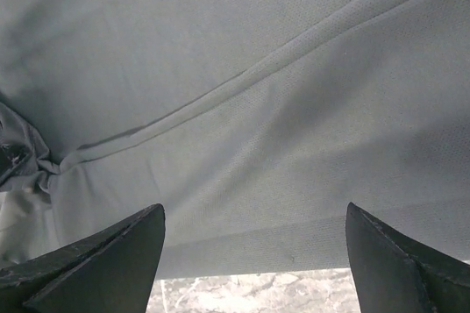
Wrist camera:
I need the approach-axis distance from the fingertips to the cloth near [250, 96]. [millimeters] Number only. 83
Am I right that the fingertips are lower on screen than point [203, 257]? no
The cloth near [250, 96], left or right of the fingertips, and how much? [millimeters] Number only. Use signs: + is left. 4
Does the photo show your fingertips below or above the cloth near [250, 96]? below
